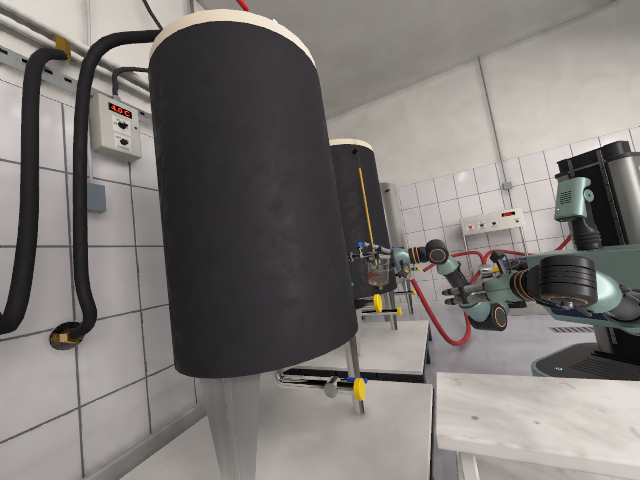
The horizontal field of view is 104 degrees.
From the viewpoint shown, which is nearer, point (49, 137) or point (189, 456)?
point (189, 456)

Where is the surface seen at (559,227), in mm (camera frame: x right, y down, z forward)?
(2525, -132, 2635)

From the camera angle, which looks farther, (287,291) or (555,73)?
(555,73)

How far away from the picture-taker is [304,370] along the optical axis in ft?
4.99

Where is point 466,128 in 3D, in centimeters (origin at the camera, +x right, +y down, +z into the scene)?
(177.3, -134.9, 302.5)

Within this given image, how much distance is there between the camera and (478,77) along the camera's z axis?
298.2cm

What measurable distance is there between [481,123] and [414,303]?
7.623ft

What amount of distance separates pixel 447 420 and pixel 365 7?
2942 mm

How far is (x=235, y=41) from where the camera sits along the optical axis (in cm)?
69.5

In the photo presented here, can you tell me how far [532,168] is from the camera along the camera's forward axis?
2741 mm

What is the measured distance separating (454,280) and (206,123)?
0.90 m

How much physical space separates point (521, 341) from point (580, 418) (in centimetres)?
185.7

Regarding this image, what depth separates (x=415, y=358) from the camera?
1.40m

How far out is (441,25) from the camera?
2.48 meters

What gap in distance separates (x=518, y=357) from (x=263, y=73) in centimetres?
201.4

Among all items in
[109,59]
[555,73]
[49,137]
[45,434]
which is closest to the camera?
[45,434]

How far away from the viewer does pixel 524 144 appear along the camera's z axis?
2781 millimetres

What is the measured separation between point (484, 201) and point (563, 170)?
85.17 inches

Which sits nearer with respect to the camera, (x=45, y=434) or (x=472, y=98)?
(x=45, y=434)

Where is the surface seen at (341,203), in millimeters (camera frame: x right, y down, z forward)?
(139, -236, 1616)

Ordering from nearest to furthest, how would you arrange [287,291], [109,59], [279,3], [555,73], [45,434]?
[287,291]
[45,434]
[109,59]
[279,3]
[555,73]

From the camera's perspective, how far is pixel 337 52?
261.8 centimetres

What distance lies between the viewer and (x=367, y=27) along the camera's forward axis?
7.817 ft
